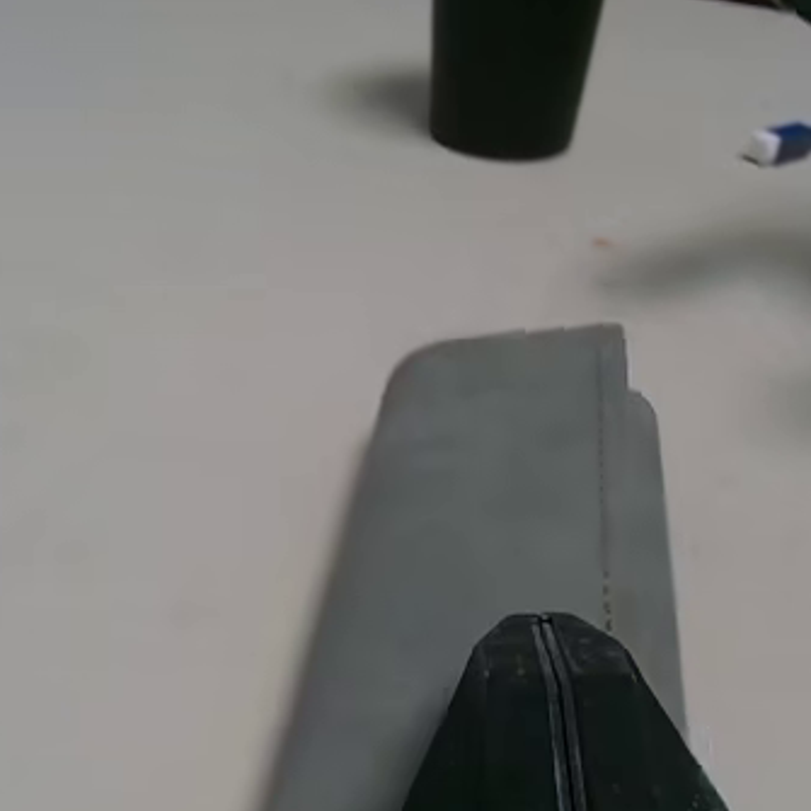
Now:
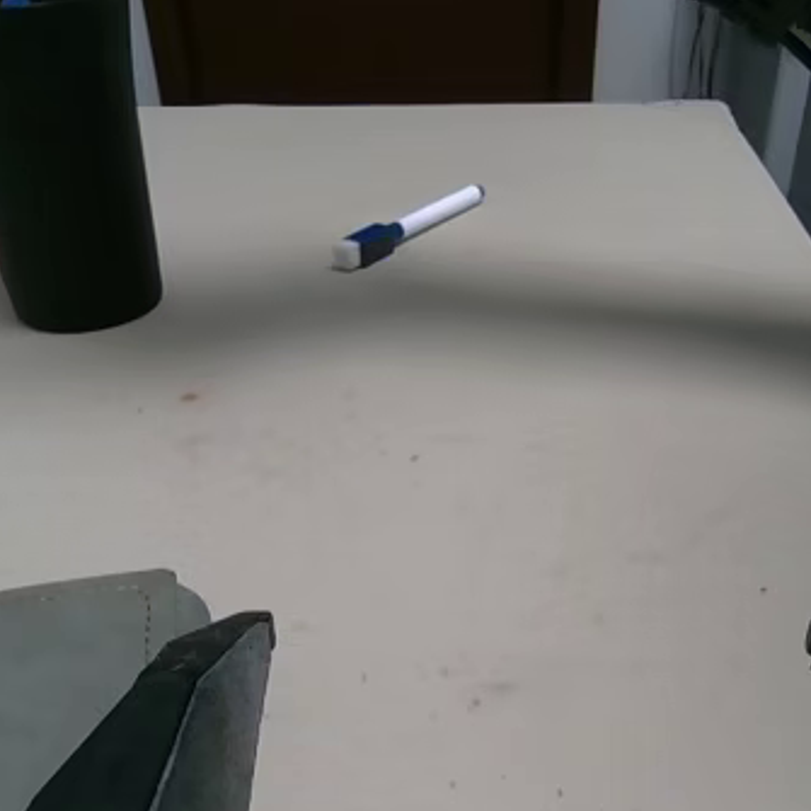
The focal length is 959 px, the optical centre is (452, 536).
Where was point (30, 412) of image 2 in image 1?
[445, 222]
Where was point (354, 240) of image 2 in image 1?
[775, 134]
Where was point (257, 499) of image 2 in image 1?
[676, 356]
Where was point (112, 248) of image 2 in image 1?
[549, 81]
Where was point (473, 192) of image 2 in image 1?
out of view
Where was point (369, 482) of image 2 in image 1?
[792, 369]
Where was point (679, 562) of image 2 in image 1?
out of view
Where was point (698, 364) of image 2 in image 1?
out of view
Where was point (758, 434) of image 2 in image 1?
out of view
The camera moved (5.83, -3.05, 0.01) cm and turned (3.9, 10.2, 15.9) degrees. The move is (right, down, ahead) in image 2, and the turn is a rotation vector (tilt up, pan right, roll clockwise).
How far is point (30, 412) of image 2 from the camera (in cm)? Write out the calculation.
In image 1: (445, 222)
Lens distortion: small
Corrected for the turn = (445, 222) rotated by (-3.9, -10.2, -15.9) degrees = (198, 323)
Shift in x = 198 − 30 = 168 px
Pixels from centre = 198 − 452 = -254 px
Depth = (focal length × move right − pixels from centre × move ahead) / shift = (959 × 5.83 − (-254) × 0.01) / 168 = (5590.97 − (-2.54)) / 168 = 5593.51 / 168 = 33.3 cm
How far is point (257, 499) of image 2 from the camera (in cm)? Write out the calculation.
In image 1: (676, 356)
Lens distortion: small
Corrected for the turn = (676, 356) rotated by (-3.9, -10.2, -15.9) degrees = (455, 396)
Shift in x = 455 − 257 = 198 px
Pixels from centre = 455 − 452 = 3 px
Depth = (focal length × move right − pixels from centre × move ahead) / shift = (959 × 5.83 − 3 × 0.01) / 198 = (5590.97 − 0.03) / 198 = 5590.94 / 198 = 28.2 cm
